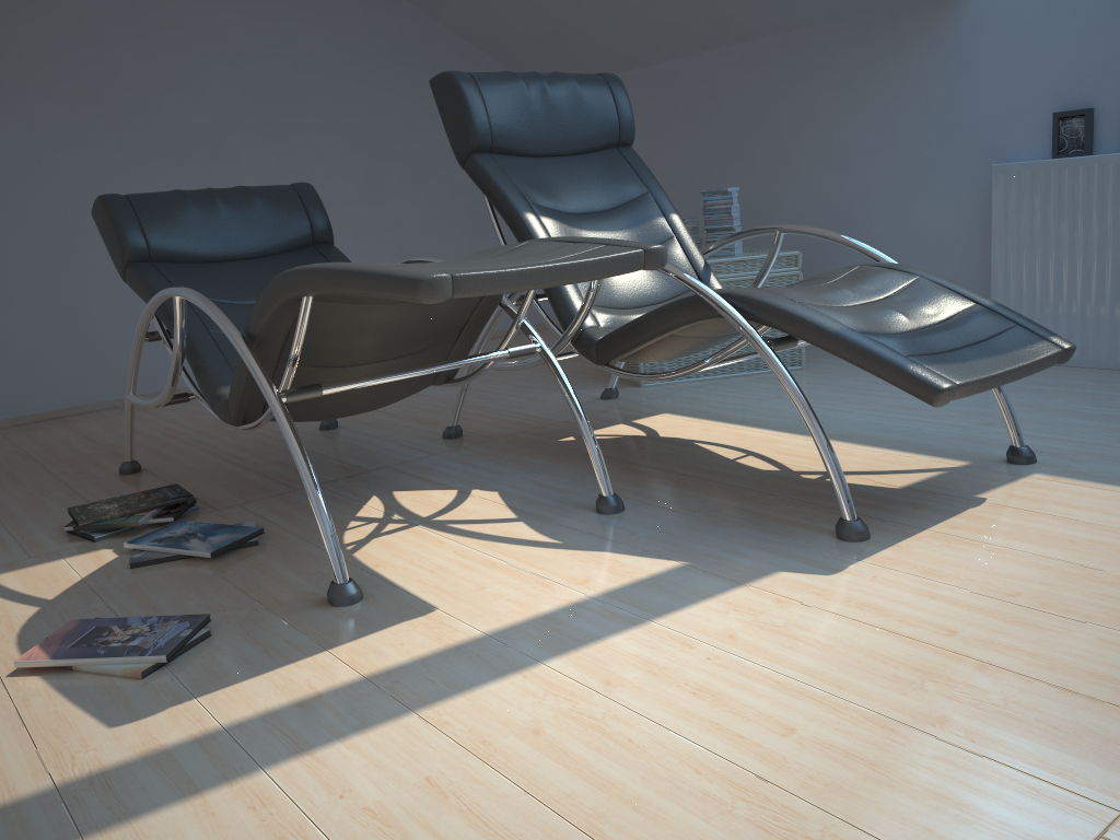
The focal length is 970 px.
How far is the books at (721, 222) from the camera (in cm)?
430.0
